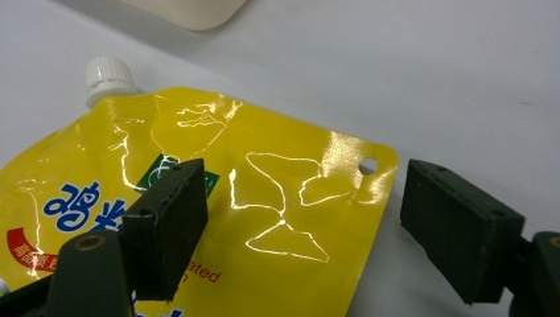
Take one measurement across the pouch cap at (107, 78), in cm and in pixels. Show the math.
True size ≈ 1.9 cm
Edge pixels: (87, 85), (129, 71)
Apparent size = √((129 - 87)² + (85 - 71)²) = 44 px
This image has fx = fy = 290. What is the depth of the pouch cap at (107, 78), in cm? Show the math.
Distance = focal length · true size / apparent size = 290 · 1.9 / 44 = 12.5 cm
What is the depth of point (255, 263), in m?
0.10
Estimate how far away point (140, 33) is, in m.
0.17
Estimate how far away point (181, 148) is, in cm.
11.9
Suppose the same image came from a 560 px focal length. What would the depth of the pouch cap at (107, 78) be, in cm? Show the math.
Distance = focal length · true size / apparent size = 560 · 1.9 / 44 = 24.2 cm
